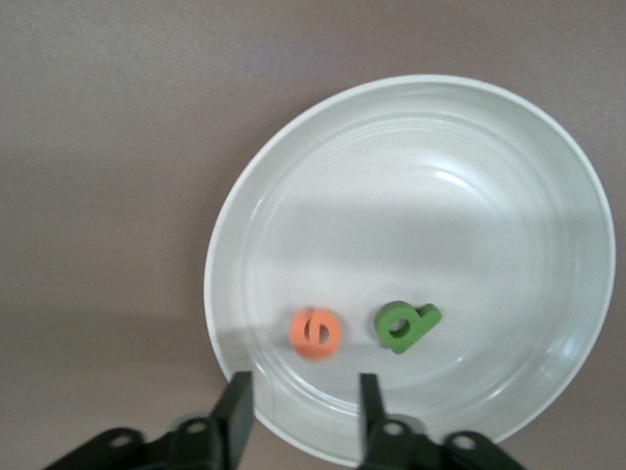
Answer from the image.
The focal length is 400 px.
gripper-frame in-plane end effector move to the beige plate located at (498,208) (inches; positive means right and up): 3.7, 3.0
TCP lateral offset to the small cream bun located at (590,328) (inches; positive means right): Not visible
